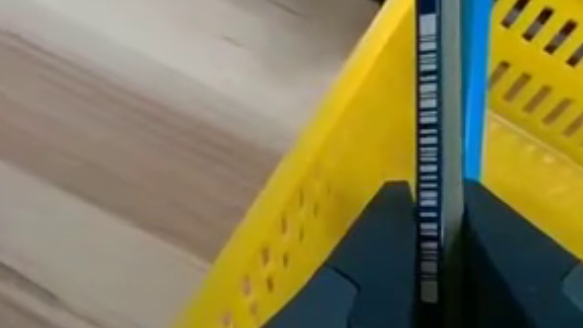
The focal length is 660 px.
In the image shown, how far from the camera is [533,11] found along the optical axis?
0.527ft

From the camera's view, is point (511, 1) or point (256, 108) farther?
point (256, 108)

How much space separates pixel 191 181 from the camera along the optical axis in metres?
0.18

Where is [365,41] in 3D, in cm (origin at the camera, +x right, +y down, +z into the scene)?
(1.7, -2.7, 14.3)

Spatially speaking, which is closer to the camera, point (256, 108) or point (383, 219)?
point (383, 219)

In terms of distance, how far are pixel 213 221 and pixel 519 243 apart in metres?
0.11

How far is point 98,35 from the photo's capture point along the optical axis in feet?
0.63

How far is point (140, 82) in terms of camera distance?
0.19 metres

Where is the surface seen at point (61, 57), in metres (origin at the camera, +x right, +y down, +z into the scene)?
(-0.063, -0.030, 0.188)

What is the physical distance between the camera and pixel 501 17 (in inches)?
6.56

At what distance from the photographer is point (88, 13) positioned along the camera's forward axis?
19.4cm

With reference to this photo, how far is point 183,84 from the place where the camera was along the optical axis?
0.19 m

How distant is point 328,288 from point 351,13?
5.82 inches

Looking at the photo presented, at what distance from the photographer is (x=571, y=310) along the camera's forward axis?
0.06m

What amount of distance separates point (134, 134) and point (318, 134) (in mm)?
70

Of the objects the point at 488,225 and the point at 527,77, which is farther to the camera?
the point at 527,77

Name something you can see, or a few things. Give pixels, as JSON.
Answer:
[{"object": "dark pencil", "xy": [428, 138]}]

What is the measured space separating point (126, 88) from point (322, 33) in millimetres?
60
